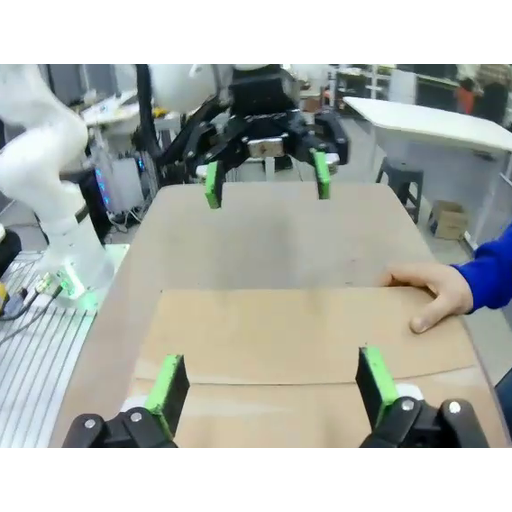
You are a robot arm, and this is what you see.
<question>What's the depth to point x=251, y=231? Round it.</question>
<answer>Looks like 63 centimetres.</answer>
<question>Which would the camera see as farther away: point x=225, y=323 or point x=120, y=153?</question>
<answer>My answer is point x=120, y=153.</answer>
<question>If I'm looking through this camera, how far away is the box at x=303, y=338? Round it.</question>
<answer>Around 31 centimetres.</answer>
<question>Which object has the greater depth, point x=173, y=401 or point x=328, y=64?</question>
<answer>The farther one is point x=328, y=64.</answer>
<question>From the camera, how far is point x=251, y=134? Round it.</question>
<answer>About 31 centimetres.</answer>
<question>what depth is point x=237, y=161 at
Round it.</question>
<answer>About 31 centimetres.</answer>
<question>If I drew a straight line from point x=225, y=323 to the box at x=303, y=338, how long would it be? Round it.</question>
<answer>Best guess: 8 centimetres.</answer>
